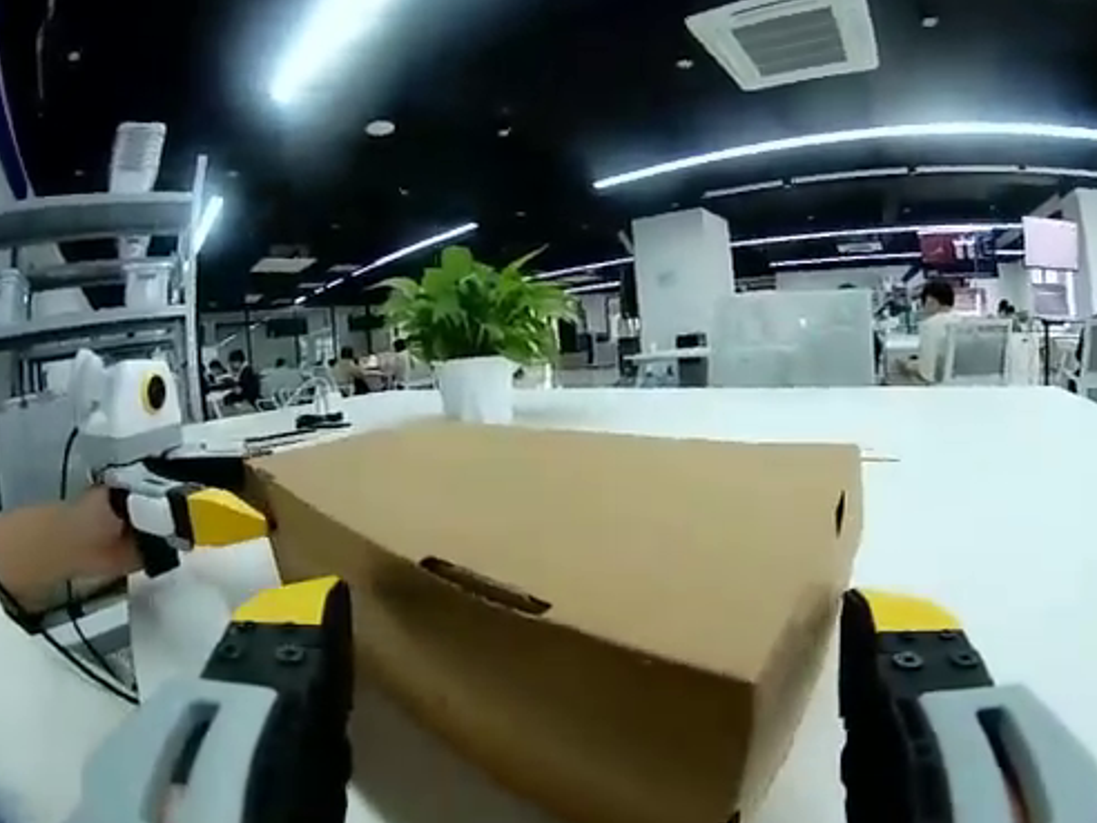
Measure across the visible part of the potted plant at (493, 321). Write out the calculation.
Physical size ≈ 27.4 cm
Endpoints: (428, 362), (554, 285)
Size in the image = √((554 - 428)² + (362 - 285)²) = 148 px
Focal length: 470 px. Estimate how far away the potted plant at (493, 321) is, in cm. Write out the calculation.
Depth = focal length × physical size / size in the image = 470 × 27.4 / 148 = 87.0 cm
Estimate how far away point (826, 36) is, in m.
1.72
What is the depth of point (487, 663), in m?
0.09
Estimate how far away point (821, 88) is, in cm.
245.2
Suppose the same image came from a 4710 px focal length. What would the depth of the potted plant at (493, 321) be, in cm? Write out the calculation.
Depth = focal length × physical size / size in the image = 4710 × 27.4 / 148 = 872.0 cm
